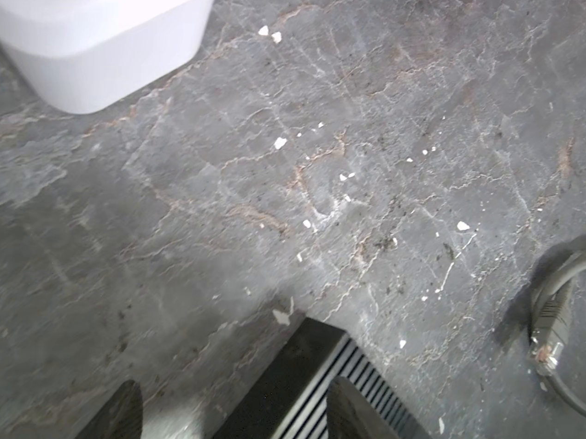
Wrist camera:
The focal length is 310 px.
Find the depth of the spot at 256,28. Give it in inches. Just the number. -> 6.0
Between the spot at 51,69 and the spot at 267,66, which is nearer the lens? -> spot at 51,69
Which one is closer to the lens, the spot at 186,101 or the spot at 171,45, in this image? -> spot at 171,45
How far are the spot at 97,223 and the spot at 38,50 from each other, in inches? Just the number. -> 2.2
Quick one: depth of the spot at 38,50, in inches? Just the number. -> 2.8
